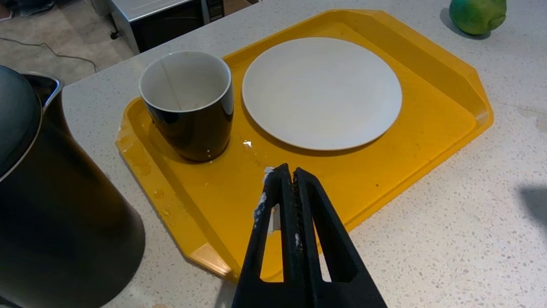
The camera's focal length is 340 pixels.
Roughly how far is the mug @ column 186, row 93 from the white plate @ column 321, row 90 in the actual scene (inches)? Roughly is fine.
7 inches
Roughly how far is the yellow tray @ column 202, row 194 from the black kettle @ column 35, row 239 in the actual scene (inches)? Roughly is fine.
7 inches
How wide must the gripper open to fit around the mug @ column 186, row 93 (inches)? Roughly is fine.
3 inches
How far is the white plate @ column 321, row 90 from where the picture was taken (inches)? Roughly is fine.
18 inches
